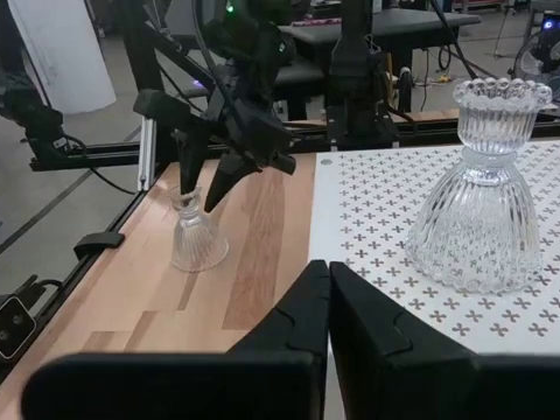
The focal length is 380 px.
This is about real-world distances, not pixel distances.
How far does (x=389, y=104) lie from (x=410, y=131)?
0.199 feet

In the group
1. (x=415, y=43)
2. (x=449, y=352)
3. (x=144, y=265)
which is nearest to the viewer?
(x=449, y=352)

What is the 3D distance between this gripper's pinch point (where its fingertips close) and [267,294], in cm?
28.1

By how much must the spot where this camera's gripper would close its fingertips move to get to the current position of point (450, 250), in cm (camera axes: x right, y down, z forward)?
(6.9, 0.0, 7.2)

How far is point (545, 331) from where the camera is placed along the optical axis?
15.5cm

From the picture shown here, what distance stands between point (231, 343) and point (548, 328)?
247 mm

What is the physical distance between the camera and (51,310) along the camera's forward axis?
0.390 m

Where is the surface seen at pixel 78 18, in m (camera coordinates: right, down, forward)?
(-1.770, -1.688, 3.373)

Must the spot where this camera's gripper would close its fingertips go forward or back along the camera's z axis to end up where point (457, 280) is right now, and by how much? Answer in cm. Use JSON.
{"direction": "forward", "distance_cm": 7.1}

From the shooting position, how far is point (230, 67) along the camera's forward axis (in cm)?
39.3

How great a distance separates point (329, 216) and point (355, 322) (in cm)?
18.0

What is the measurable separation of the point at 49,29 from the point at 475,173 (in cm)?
411.3

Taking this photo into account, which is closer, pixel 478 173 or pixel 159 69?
pixel 478 173

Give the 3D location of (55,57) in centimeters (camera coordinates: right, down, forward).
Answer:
(-202.4, -137.2, 346.1)

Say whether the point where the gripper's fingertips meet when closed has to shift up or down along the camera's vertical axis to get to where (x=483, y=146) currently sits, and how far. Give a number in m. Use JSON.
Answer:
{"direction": "up", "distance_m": 0.048}

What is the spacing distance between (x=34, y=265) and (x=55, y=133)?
1.514 meters

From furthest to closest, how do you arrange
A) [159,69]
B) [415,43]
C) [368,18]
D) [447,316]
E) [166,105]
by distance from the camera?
1. [415,43]
2. [159,69]
3. [368,18]
4. [166,105]
5. [447,316]

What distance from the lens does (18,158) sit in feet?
10.621

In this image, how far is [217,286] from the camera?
1.308ft

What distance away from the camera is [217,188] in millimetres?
439

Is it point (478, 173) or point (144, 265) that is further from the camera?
point (144, 265)

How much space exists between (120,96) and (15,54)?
3.793m

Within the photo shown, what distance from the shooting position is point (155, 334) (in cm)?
35.2

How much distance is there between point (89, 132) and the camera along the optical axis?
10.676 ft

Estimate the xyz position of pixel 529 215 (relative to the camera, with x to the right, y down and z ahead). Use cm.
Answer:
(11.5, 0.2, 17.0)

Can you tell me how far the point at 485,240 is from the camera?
0.570 ft

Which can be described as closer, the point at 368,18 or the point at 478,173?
the point at 478,173
